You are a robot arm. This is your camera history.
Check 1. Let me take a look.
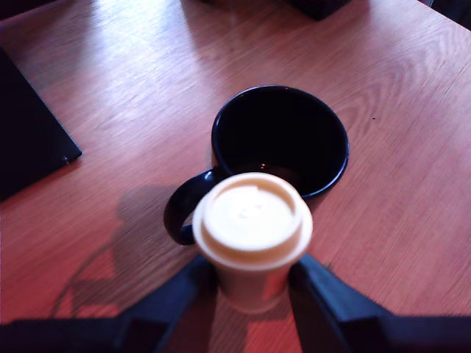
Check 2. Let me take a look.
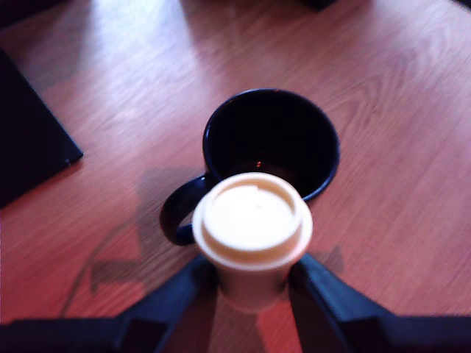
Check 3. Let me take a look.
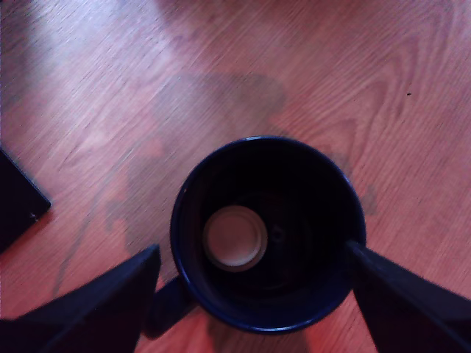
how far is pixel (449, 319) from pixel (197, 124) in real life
8.1 in
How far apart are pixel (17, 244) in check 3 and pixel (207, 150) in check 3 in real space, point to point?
5.9 in
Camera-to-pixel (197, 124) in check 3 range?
10.0 in
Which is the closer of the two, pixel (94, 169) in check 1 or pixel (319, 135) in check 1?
pixel (319, 135) in check 1
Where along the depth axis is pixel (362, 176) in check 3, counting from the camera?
9.3 in
